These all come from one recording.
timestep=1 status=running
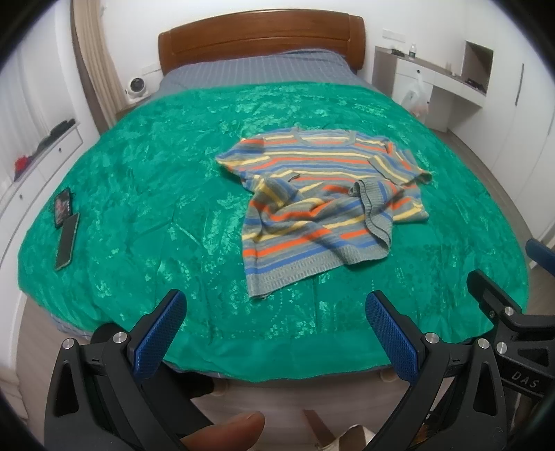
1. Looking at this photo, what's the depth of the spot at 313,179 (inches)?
Depth: 16 in.
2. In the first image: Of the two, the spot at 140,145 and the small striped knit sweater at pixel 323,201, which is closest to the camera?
Closer: the small striped knit sweater at pixel 323,201
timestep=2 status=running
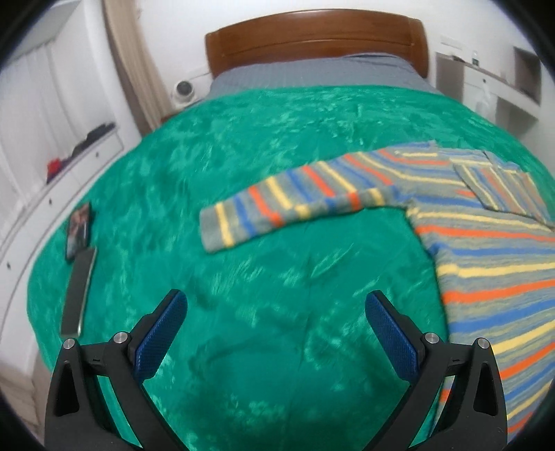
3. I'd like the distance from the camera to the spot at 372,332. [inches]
Its depth is about 5 in.
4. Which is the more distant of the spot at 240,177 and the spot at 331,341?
the spot at 240,177
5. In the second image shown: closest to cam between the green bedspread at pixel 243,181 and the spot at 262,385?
That's the spot at 262,385.
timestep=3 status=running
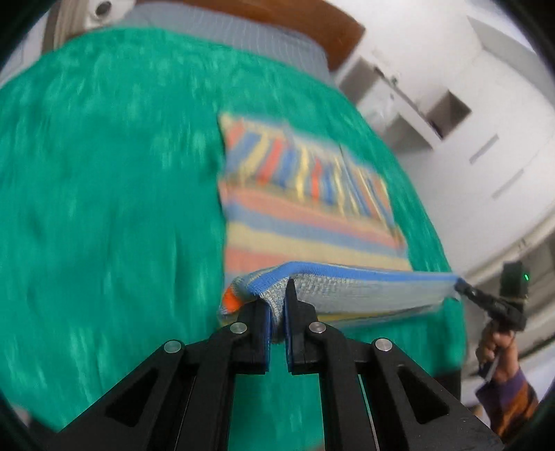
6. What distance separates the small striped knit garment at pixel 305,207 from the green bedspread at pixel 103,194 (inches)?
I'd say 10 in.
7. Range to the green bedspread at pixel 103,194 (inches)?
Close to 7 in.
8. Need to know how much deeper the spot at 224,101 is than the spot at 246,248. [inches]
Something like 6 in.
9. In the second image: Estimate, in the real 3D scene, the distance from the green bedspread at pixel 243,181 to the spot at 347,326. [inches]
I'd say 9 in.
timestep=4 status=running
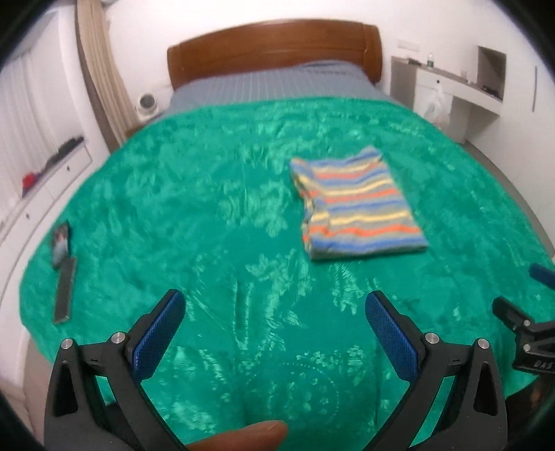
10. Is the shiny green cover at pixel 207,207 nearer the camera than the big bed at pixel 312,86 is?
Yes
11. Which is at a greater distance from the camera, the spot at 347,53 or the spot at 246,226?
The spot at 347,53, I'd say.
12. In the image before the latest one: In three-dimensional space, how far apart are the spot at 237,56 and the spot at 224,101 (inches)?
I get 18 in.
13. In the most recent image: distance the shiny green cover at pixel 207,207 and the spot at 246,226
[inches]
Somewhere around 4 in.
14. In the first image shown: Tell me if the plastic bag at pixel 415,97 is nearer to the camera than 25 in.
No
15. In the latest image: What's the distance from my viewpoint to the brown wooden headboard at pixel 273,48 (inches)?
The depth is 47 in.
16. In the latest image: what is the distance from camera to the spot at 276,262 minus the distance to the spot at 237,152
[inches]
Roughly -9 in.
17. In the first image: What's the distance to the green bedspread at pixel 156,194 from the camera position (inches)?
That's 15 in.
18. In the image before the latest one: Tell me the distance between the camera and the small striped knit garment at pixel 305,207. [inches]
12 in, roughly.
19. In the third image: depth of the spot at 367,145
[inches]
Roughly 24 in.
